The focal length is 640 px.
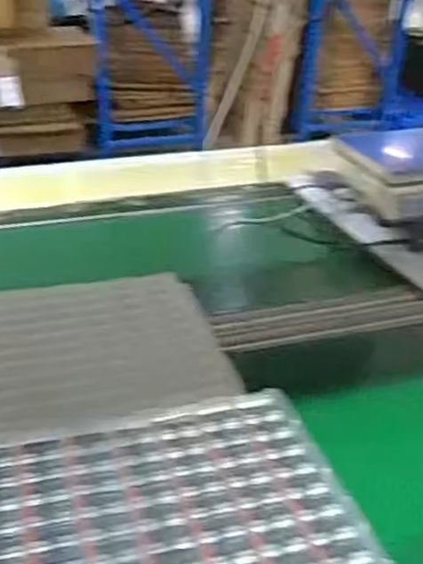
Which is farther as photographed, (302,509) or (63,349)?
(63,349)

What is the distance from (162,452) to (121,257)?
0.936m

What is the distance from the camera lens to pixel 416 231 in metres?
1.153

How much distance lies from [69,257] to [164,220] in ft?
0.791

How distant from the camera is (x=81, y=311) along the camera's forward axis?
85.8 cm

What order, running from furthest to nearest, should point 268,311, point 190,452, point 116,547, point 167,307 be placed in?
1. point 268,311
2. point 167,307
3. point 190,452
4. point 116,547

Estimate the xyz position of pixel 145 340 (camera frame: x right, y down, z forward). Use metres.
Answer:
(-0.084, 0.075, 0.812)

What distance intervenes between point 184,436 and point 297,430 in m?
0.119

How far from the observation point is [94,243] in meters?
1.484

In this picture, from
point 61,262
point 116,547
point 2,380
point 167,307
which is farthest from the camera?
point 61,262

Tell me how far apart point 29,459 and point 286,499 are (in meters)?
0.251

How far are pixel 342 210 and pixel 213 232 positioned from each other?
0.371 meters

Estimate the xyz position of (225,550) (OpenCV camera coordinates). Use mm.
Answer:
(12, 228, 524)

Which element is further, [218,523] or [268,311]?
[268,311]

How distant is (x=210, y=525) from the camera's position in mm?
548

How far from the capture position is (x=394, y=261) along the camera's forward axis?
1170mm

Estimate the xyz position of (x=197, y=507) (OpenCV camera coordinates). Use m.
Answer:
(-0.013, 0.205, 0.565)

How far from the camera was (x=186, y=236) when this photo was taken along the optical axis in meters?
1.556

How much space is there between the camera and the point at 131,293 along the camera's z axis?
2.894 ft

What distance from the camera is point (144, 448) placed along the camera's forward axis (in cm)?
62.2

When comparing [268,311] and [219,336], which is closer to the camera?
[219,336]

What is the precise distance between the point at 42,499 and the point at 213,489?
0.159 meters

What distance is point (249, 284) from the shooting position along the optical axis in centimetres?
161.7
